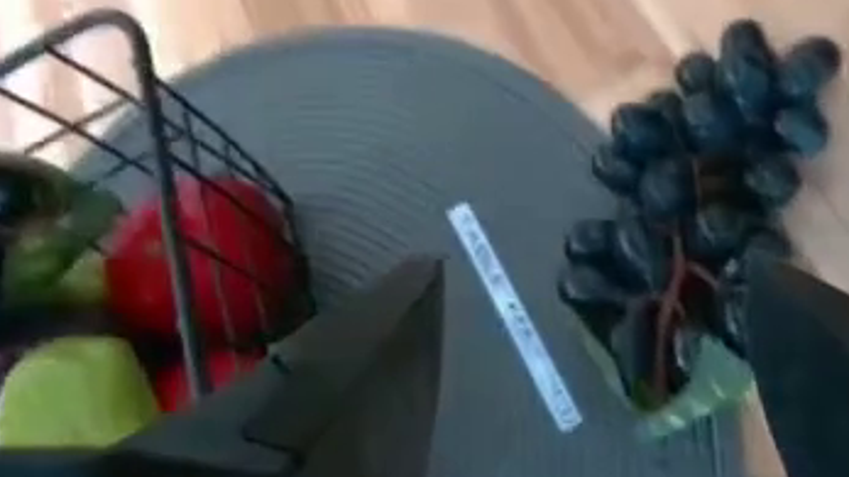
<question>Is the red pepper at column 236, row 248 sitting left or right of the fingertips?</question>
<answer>left</answer>
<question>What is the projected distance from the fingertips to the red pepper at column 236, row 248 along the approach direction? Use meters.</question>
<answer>roughly 0.16 meters</answer>
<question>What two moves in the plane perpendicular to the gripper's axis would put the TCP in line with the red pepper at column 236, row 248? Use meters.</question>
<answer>left by 0.12 meters, then down by 0.07 meters</answer>
